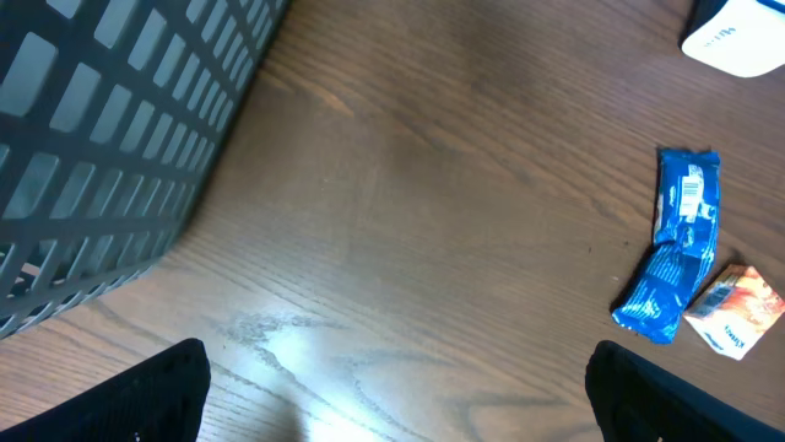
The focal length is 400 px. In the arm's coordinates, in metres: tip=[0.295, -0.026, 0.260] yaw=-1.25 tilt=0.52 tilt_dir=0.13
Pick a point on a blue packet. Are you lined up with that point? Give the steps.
Blue packet: pixel (680, 263)
Going straight down, the gripper lands at: (361, 273)
Offset right in the picture ≈ 0.294 m
Offset up in the picture ≈ 0.011 m
Picture right, in the arm's axes = (cos(yaw), sin(yaw)) = (cos(-1.25), sin(-1.25)) = (0.315, -0.949)
Picture up, in the arm's axes = (-sin(yaw), cos(yaw)) = (0.949, 0.315)
Move = offset right * picture right + offset up * picture up = 0.294 * (0.315, -0.949) + 0.011 * (0.949, 0.315) = (0.103, -0.276) m
Goal = tip + move = (0.295, -0.026) + (0.103, -0.276) = (0.398, -0.302) m
Length of the move = sqrt(0.103^2 + (-0.276)^2) = 0.295 m
Lined up (within 0.02 m)? 0.295 >= 0.02, so no
